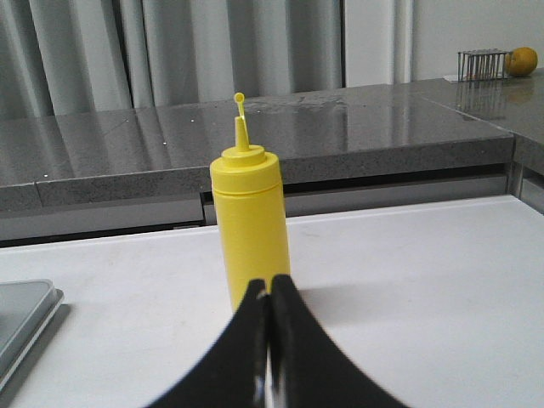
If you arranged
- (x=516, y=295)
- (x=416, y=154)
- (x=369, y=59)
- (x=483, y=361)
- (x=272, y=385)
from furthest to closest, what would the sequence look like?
(x=369, y=59)
(x=416, y=154)
(x=516, y=295)
(x=483, y=361)
(x=272, y=385)

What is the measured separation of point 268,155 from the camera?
1.205 feet

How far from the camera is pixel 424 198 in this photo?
0.60m

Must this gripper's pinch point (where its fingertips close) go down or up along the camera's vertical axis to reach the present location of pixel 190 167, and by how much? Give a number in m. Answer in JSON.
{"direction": "up", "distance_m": 0.070}

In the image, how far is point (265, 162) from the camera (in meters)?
0.35

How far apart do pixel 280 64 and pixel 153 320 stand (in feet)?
2.91

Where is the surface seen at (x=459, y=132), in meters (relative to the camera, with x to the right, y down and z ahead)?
(0.264, -0.090, 0.601)

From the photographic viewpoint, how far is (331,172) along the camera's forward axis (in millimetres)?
577

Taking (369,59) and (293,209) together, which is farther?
(369,59)

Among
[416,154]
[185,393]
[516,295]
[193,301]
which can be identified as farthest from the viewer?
[416,154]

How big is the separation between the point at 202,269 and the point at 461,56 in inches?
35.08

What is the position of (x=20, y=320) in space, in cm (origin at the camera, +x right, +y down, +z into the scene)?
(-23.7, 11.6, 39.1)

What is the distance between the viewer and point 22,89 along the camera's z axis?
114.9 cm

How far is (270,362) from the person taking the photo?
10.1 centimetres

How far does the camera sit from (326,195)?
0.60 m

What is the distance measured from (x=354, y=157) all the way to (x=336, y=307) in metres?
0.23

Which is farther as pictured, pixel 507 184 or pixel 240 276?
pixel 507 184

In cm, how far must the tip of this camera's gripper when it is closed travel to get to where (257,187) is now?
22.3

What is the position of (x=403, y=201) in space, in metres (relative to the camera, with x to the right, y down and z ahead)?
(0.186, 0.009, 0.605)

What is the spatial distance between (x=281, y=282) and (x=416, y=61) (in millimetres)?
1097

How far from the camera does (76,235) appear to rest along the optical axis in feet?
2.04

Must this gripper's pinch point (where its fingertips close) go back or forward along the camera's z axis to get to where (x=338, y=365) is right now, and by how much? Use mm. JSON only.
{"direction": "back", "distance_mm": 44}

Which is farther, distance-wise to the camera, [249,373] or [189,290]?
[189,290]

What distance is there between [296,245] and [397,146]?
0.638ft

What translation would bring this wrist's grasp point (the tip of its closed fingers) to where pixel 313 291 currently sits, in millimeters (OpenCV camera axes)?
(39, 68, 317)

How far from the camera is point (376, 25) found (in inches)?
41.24

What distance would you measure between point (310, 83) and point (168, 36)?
0.41m
